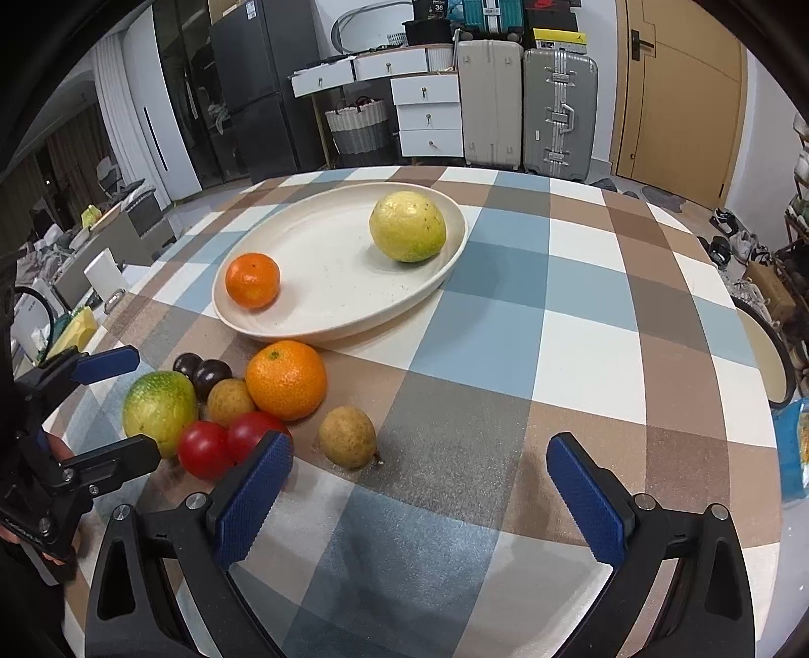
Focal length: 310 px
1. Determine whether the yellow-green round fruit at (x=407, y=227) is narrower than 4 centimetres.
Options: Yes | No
No
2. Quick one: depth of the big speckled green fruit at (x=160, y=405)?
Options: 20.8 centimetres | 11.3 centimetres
11.3 centimetres
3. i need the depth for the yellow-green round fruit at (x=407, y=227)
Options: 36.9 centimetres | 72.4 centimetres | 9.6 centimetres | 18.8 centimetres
18.8 centimetres
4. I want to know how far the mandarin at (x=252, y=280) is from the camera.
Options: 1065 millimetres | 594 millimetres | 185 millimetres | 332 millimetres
185 millimetres
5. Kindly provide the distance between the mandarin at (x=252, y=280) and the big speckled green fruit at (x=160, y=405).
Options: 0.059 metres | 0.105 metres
0.105 metres
